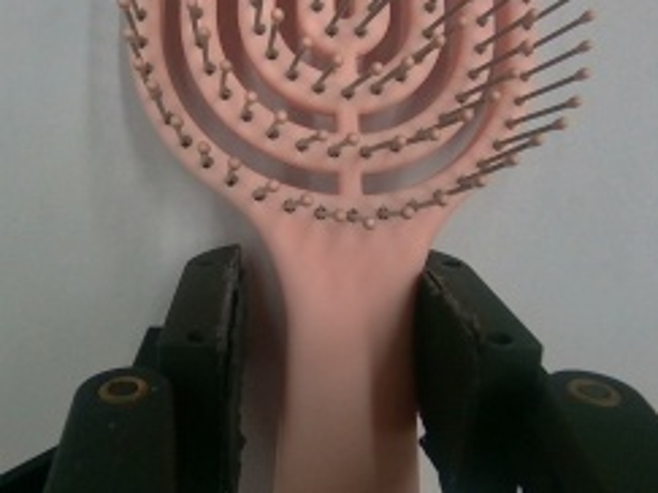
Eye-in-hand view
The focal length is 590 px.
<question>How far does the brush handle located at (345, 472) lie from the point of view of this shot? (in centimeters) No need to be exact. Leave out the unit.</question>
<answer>8</answer>
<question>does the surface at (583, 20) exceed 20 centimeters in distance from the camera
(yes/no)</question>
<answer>no</answer>
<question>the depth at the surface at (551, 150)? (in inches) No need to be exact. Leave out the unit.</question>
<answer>4</answer>
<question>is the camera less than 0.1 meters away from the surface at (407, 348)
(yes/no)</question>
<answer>yes</answer>
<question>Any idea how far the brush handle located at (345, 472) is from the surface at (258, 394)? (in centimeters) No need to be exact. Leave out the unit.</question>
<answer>2</answer>
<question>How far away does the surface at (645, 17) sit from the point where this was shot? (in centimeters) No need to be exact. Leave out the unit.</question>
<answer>12</answer>
